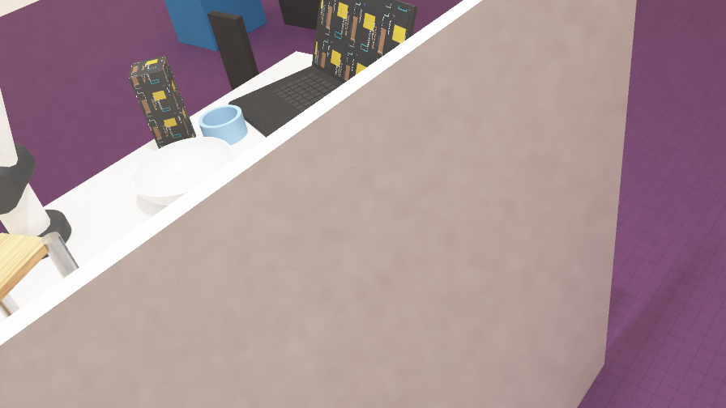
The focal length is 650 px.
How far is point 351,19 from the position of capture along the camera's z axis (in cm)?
140.5

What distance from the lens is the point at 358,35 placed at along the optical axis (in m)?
1.39

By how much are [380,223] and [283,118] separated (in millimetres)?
757

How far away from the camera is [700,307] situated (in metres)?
1.70

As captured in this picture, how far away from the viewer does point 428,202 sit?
2.409 feet

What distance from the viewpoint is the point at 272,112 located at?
141.0 cm

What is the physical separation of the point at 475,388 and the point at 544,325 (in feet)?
0.78

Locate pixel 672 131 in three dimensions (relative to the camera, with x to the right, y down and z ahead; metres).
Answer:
(1.114, -0.261, 2.322)

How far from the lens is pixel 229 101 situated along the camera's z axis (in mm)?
1486

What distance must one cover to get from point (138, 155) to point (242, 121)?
24.1 cm

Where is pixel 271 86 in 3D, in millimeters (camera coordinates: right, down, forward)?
(-215, -276, 1513)

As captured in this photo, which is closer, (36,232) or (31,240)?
(31,240)

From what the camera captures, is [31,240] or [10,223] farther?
[10,223]

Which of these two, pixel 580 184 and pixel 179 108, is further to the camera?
pixel 179 108

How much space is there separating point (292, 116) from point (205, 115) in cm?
18.6

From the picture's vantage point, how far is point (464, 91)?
2.374 ft

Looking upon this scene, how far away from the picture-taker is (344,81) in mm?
1455

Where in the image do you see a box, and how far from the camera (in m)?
[160,100], 1.274 m
